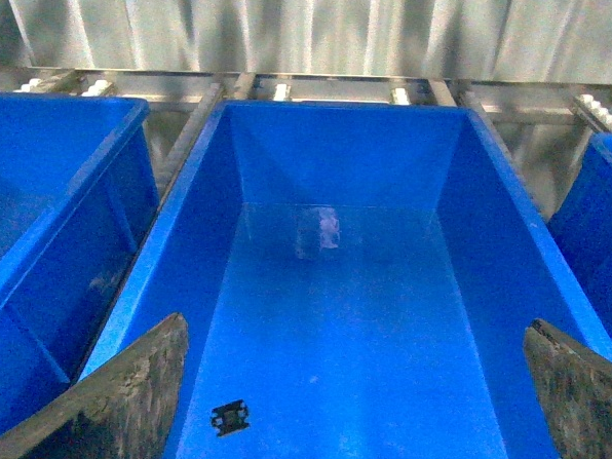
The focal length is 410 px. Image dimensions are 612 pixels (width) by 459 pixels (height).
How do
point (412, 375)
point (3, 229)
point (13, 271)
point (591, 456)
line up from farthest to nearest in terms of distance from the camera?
point (3, 229) → point (412, 375) → point (13, 271) → point (591, 456)

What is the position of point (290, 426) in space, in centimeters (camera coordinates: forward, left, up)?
(38.7, 1.5, -18.8)

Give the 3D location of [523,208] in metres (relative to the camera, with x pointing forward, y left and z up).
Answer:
(0.397, -0.213, 0.020)

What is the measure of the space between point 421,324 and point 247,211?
1.083 feet

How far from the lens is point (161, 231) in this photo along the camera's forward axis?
0.372 meters

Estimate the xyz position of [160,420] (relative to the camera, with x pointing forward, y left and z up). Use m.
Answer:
(0.088, 0.031, -0.041)

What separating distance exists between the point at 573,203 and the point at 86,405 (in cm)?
58.7

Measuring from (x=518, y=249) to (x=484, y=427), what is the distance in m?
0.173

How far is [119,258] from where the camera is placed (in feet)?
1.627

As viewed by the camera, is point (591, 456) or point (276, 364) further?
point (276, 364)

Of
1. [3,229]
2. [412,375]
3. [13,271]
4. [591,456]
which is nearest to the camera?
[591,456]

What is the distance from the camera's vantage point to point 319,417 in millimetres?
396

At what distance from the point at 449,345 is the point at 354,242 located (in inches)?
8.17

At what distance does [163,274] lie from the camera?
1.152 feet

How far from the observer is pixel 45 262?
363 mm

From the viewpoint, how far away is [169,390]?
9.1cm

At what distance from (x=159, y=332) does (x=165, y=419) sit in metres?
0.020

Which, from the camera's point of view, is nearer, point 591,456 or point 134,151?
point 591,456

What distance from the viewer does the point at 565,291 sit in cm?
30.6

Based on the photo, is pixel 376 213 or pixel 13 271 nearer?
pixel 13 271

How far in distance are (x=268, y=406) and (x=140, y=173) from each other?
34.0 cm

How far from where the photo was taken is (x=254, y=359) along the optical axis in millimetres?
449

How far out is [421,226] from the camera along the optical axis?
62.9cm
